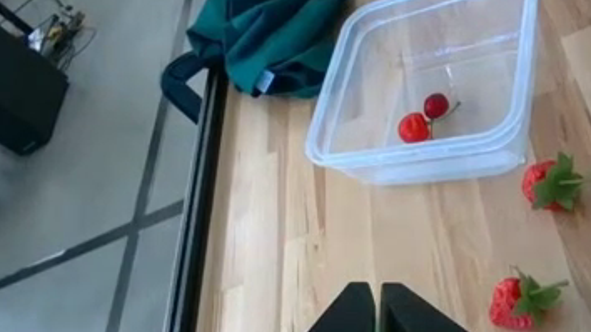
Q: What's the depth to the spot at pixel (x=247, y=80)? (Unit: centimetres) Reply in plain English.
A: Relative to the camera, the spot at pixel (x=247, y=80) sits at a depth of 61.5 cm.
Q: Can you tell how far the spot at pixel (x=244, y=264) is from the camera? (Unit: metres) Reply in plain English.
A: The spot at pixel (x=244, y=264) appears at a camera distance of 0.500 m.
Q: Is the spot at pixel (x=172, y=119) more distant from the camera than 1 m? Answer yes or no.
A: yes
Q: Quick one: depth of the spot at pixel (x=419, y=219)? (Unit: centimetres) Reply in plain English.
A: Measured from the camera, the spot at pixel (x=419, y=219) is 40.9 cm away.
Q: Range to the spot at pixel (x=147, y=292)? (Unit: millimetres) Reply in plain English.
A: The estimated depth of the spot at pixel (x=147, y=292) from the camera is 2058 mm.
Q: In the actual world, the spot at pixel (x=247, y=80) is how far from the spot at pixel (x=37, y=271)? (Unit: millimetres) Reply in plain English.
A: The spot at pixel (x=247, y=80) and the spot at pixel (x=37, y=271) sit about 2439 mm from each other.
